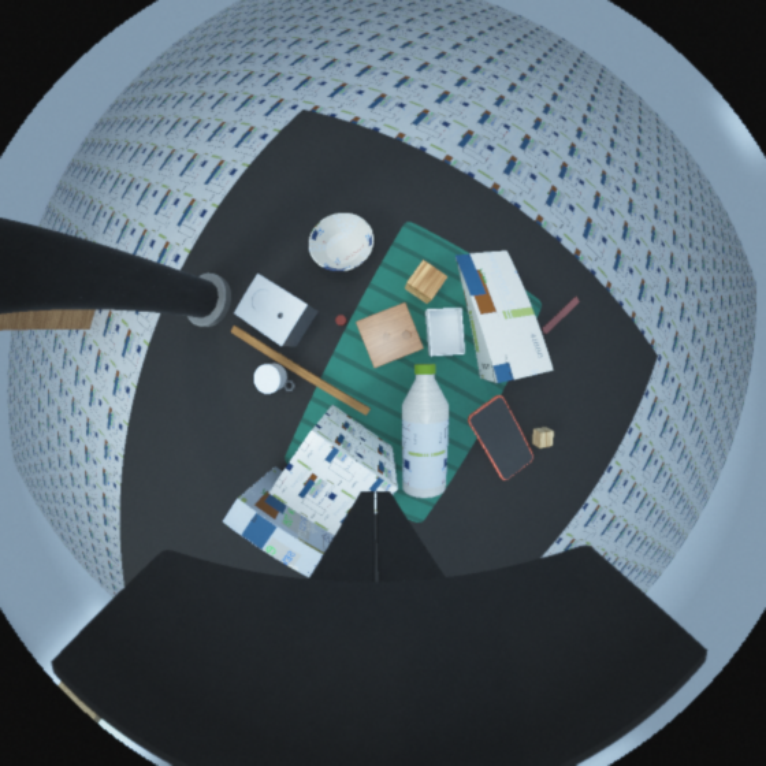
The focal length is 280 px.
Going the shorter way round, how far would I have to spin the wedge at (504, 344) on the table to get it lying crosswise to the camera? ~78°.
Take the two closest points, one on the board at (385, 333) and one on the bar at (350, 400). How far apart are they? ~2.2 in.
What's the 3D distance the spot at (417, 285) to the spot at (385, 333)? ~3.2 in.
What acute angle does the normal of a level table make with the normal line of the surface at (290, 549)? ~20°.
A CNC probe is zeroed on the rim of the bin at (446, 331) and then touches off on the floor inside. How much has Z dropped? ~0.7 in.
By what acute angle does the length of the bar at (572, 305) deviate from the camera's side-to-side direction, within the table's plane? ~39°.
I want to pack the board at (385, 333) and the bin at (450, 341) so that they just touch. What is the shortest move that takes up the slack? ~0.4 in.
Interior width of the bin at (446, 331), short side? ~1.9 in.
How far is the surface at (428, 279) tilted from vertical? ~90°.
